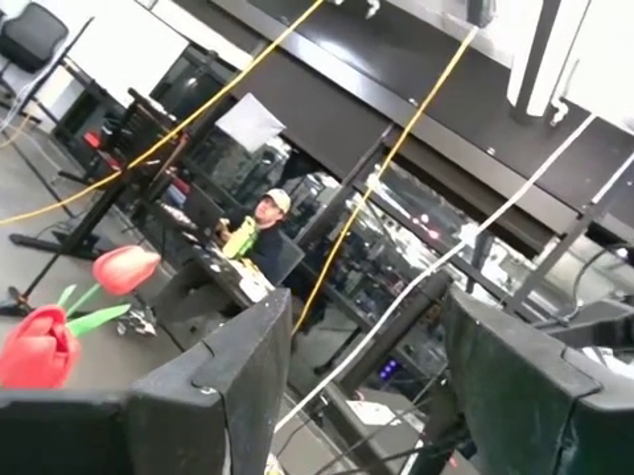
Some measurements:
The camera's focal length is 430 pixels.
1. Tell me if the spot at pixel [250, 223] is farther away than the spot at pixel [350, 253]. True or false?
false
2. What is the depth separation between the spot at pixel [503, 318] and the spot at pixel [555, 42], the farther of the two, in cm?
Around 156 cm, I think.
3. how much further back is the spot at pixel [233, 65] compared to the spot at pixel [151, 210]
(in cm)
It's 184 cm deeper.
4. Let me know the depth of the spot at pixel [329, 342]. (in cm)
Somewhere near 372 cm.
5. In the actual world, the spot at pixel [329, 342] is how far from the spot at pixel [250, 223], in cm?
I get 169 cm.
